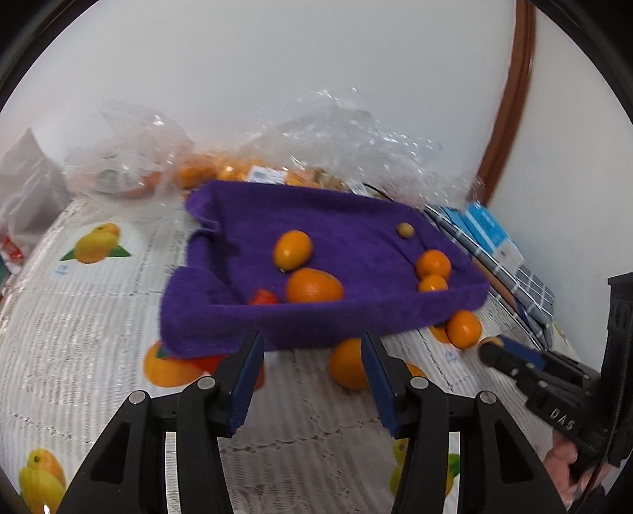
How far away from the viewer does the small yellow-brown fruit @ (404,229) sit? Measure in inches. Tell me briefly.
Roughly 13.6in.
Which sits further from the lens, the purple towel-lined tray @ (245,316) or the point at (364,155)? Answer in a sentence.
The point at (364,155) is further away.
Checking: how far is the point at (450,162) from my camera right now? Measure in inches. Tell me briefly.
About 21.3in.
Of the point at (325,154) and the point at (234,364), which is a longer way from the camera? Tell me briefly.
Farther: the point at (325,154)
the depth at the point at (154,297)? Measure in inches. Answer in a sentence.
The camera is 6.4in from the point at (154,297).
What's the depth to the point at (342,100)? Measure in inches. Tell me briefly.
Roughly 15.2in.
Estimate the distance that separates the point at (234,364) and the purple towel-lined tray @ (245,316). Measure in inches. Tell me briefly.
Best guess: 2.1in.
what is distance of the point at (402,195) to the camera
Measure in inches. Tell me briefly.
About 16.9in from the camera.
